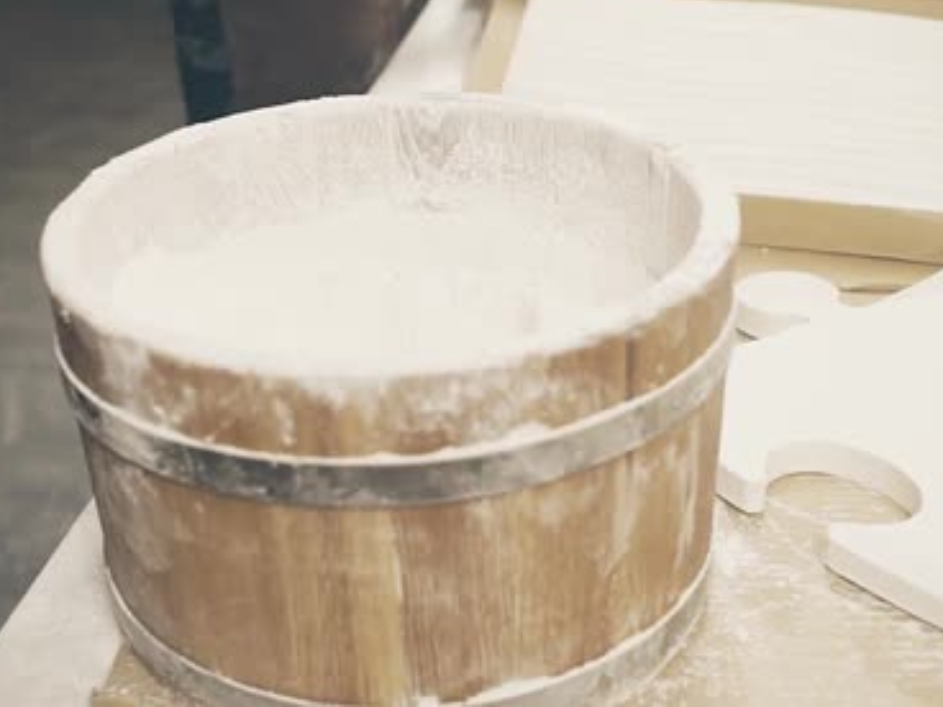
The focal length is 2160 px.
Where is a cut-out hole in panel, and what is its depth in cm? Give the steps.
Position in the image: (841, 485)
Edges: (767, 467), (921, 500)
Apparent span = √((921 − 767)² + (500 − 467)²) = 157 px
Real span ≈ 9.5 cm
Distance = focal length × real span / apparent span = 2160 × 9.5 / 157 = 130.7 cm
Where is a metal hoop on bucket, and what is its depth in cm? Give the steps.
Position in the image: (401, 470)
Edges: (98, 439), (718, 382)
Apparent span = √((718 − 98)² + (439 − 382)²) = 623 px
Real span ≈ 30.4 cm
Distance = focal length × real span / apparent span = 2160 × 30.4 / 623 = 105.4 cm
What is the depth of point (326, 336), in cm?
118.4
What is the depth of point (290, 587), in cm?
108.4
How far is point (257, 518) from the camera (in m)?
1.07
